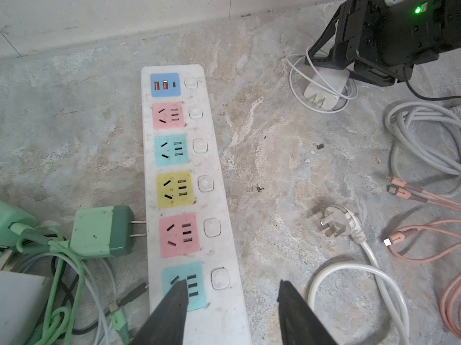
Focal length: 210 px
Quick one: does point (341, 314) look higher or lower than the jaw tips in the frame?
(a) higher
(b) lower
b
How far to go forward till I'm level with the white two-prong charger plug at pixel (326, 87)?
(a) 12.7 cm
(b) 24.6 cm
b
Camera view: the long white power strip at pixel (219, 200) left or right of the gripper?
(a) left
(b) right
a
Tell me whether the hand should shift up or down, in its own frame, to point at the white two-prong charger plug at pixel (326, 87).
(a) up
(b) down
a
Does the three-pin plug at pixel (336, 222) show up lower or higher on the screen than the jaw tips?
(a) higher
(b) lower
a
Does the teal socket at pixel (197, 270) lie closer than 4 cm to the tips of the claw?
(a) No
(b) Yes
a
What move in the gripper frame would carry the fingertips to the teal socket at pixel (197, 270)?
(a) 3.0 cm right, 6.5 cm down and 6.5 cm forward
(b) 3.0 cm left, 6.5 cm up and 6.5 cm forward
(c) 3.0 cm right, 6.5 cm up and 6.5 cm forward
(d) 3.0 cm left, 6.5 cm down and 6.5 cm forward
d
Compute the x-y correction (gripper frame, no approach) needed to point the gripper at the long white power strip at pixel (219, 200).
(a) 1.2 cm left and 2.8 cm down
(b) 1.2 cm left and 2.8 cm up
a
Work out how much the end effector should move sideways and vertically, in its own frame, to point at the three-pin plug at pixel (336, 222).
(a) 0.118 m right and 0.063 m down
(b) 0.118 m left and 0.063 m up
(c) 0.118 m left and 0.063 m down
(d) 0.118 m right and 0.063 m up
a
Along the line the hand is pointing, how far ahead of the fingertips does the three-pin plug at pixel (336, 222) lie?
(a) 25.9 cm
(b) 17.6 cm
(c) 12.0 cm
c
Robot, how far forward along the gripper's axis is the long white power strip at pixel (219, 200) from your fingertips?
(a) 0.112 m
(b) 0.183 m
a
